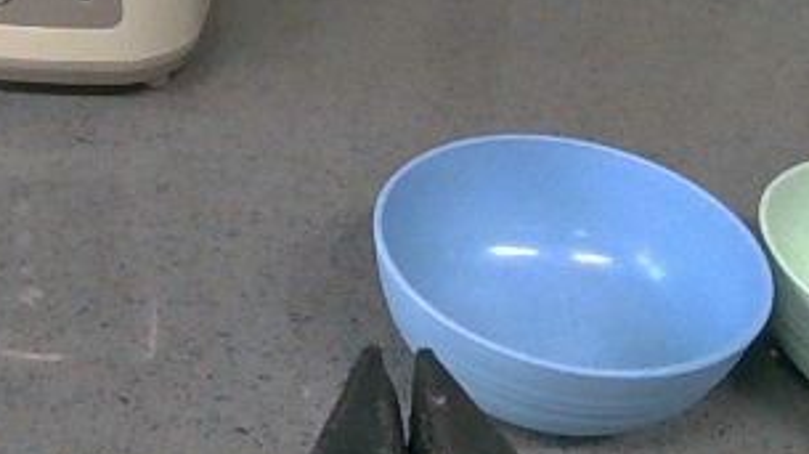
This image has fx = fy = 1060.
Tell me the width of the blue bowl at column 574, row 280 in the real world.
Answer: approx. 0.126 meters
